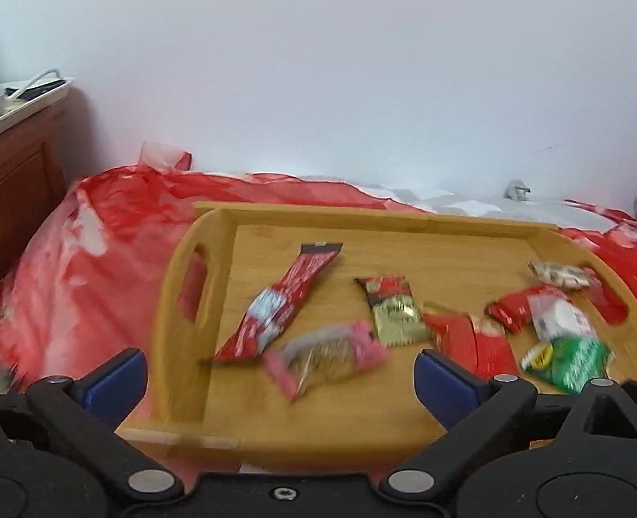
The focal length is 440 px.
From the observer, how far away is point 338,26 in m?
0.491

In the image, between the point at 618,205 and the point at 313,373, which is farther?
the point at 618,205

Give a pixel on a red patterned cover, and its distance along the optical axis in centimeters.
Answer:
(97, 275), 32.7 centimeters

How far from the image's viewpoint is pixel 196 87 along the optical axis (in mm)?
522

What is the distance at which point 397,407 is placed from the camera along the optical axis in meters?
0.240

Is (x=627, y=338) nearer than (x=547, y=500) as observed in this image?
No

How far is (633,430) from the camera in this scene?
0.225 feet

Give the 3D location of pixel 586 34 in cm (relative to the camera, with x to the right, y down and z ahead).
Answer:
(39.4, -31.5, 49.1)

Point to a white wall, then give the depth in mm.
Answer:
(317, 20), 486 mm

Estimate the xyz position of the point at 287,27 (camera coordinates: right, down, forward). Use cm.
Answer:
(-3.5, -28.2, 48.9)

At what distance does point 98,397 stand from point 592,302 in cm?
37.0

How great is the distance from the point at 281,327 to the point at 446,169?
42.1cm

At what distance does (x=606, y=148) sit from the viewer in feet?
1.930

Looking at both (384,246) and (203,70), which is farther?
(203,70)

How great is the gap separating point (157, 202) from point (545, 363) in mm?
393

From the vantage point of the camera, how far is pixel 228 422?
0.221 meters

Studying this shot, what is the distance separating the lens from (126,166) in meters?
0.552

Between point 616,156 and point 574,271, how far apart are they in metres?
0.421

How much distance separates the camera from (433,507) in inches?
2.24
